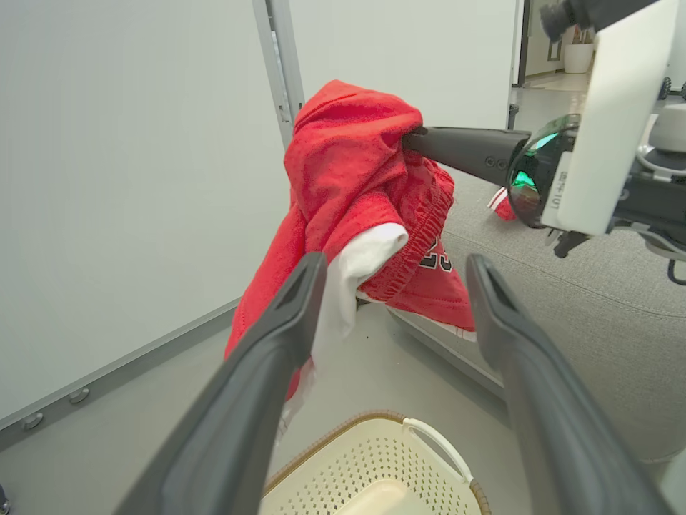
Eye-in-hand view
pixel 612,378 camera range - 0.387 m
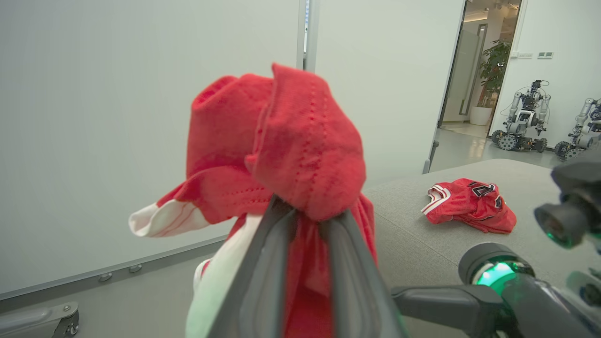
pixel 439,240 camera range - 0.494 m
